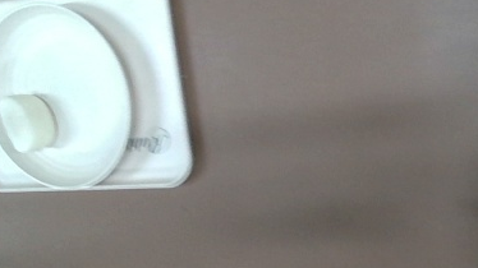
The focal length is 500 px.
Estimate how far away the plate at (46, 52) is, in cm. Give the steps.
True size ≈ 20.2 cm
Edge pixels: (56, 5), (56, 186)
Size in pixels = 186 − 5 = 181 px
Depth = focal length × true size / size in pixels = 500 × 20.2 / 181 = 55.8 cm
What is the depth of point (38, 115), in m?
0.555
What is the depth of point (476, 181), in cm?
44.0
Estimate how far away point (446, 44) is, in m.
0.418
